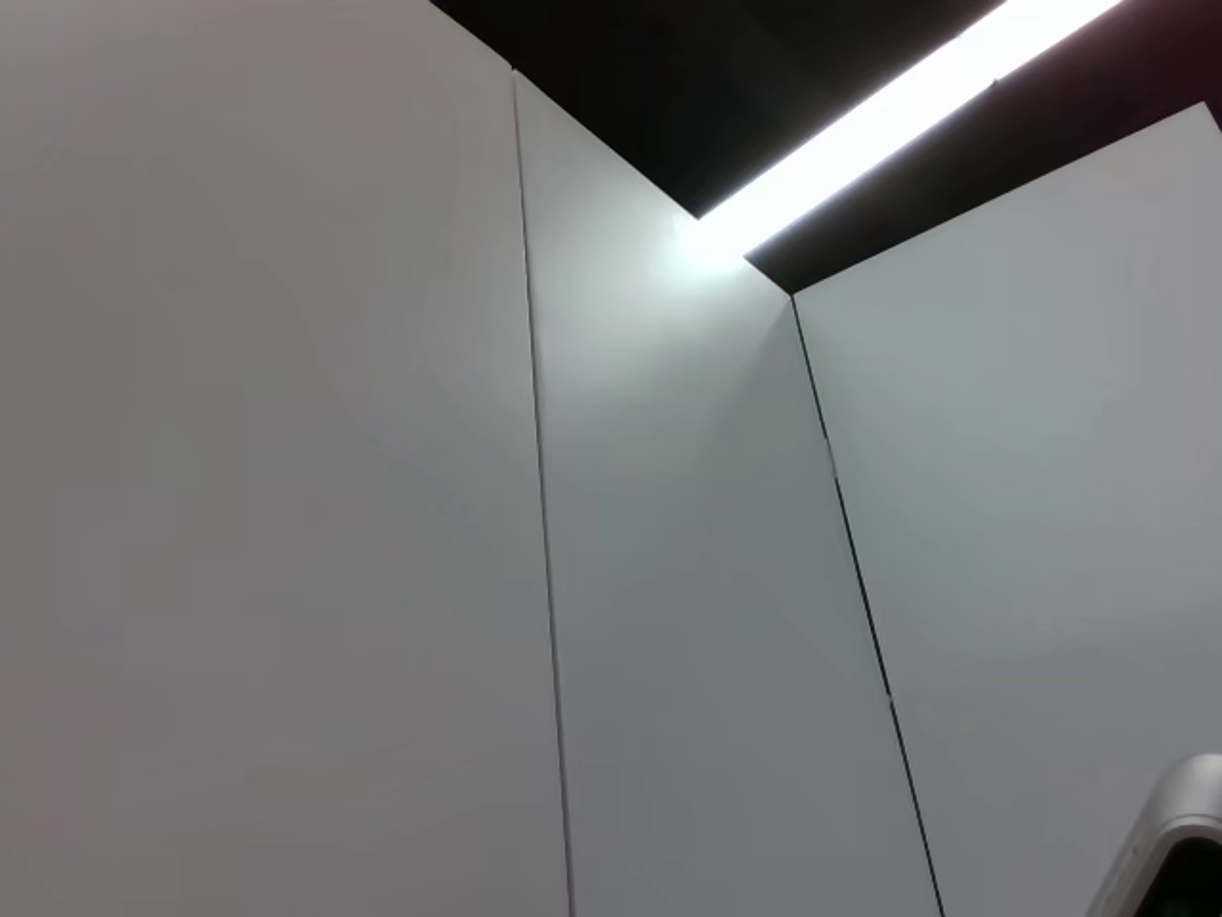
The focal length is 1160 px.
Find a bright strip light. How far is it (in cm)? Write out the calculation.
Position in the image: (898, 106)
Endpoints: (884, 87), (917, 136)
Size in the image = √((917 − 884)² + (136 − 87)²) = 59 px
True size ≈ 12.6 cm
Distance from the camera = focal length × true size / size in the image = 1160 × 12.6 / 59 = 247.7 cm
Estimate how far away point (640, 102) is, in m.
3.011
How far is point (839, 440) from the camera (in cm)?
111.3
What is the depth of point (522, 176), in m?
0.861
